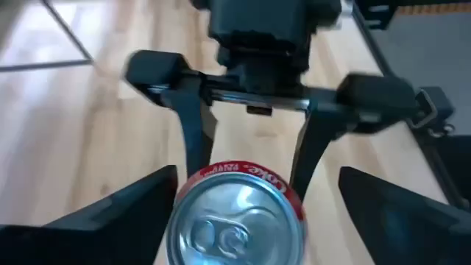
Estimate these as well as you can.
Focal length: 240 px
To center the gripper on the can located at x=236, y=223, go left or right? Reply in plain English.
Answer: From the hand's current position, the can located at x=236, y=223 is to the left.
